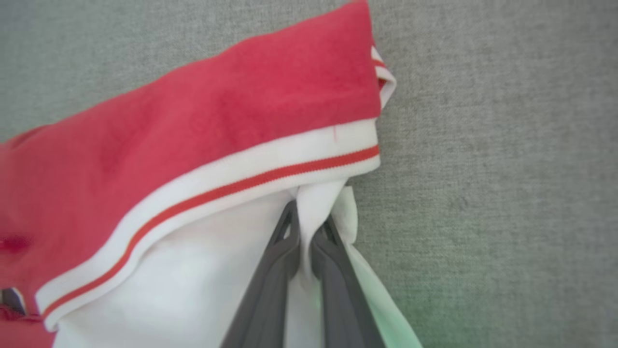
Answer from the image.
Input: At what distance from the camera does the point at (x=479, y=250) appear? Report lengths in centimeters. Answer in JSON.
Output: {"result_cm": 8.1}
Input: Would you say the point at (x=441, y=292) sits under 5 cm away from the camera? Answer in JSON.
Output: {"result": false}
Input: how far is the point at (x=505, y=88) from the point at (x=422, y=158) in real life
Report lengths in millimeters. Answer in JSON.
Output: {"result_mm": 39}
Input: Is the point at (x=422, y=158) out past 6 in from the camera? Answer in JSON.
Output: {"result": false}
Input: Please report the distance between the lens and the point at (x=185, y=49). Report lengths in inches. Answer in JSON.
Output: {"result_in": 4.4}
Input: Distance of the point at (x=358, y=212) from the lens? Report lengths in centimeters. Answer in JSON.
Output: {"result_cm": 8.9}
